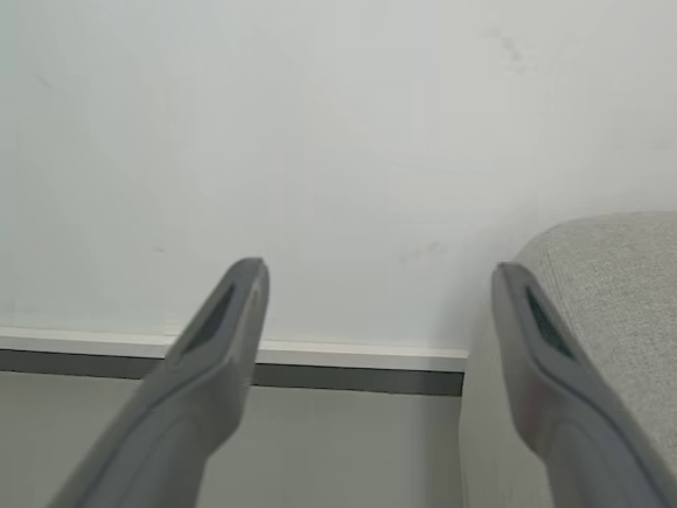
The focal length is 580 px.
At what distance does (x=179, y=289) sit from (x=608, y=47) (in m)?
0.522

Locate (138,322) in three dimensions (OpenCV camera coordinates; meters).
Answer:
(-0.245, 0.084, 0.717)

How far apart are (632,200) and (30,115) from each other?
61.1 cm

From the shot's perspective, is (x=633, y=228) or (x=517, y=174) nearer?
(x=633, y=228)

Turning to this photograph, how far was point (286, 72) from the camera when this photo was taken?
0.529m

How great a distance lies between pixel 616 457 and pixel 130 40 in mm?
562

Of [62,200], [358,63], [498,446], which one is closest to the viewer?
[498,446]

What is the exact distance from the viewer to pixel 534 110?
1.702 ft

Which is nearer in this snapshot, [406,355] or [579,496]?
[579,496]

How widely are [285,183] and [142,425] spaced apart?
526 millimetres

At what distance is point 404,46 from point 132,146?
0.954ft

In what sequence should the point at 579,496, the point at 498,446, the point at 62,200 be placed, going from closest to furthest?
the point at 579,496, the point at 498,446, the point at 62,200

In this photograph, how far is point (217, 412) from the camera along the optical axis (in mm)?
86

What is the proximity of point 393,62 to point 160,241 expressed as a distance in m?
0.326

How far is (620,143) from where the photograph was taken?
20.69 inches

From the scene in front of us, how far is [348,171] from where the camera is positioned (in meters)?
0.576

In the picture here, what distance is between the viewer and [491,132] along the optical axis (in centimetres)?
53.5

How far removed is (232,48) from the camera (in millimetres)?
522

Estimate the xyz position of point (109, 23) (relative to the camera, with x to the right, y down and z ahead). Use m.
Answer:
(-0.208, -0.209, 0.524)

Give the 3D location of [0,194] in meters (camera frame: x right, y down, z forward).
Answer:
(-0.365, -0.065, 0.636)

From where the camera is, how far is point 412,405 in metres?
0.714

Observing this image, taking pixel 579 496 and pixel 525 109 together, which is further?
pixel 525 109

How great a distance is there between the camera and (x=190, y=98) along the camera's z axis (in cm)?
55.3
